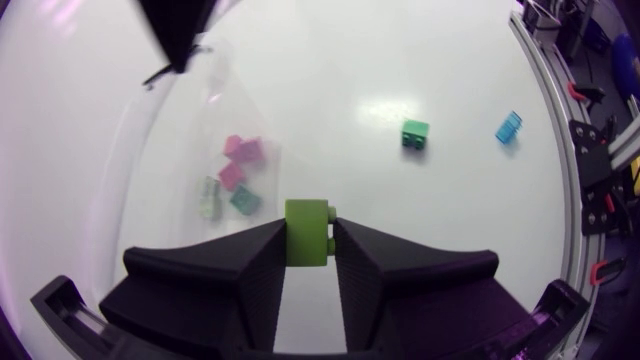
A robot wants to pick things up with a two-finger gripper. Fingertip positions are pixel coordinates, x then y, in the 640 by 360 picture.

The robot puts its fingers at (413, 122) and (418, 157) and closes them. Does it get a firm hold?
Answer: Yes

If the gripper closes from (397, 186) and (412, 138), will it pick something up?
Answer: No

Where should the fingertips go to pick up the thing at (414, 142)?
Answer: [[412, 163], [422, 118]]

